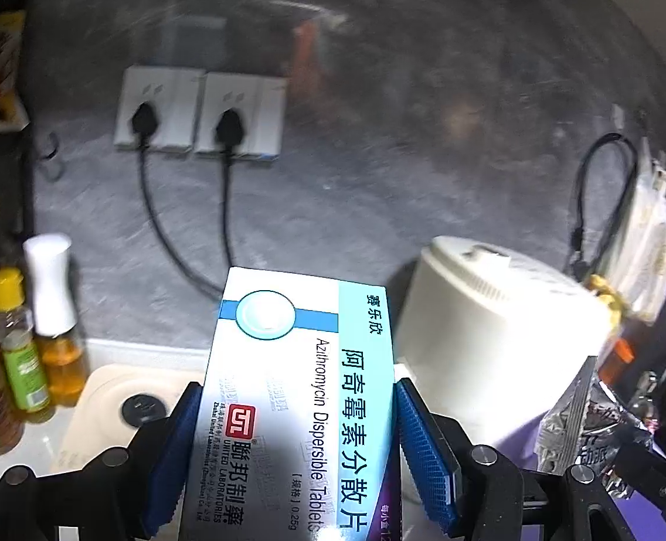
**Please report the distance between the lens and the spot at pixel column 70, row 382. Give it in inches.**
Its depth is about 13.1 inches.

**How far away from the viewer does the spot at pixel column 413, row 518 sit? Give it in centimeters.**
31.7 centimeters, roughly.

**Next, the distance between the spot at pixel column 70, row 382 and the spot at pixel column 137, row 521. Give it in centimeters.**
Roughly 39.9 centimeters in a straight line.

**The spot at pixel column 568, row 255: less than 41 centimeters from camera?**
no

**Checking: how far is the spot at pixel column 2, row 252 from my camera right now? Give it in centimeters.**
26.8 centimeters or so.

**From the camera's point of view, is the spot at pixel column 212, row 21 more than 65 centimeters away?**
no

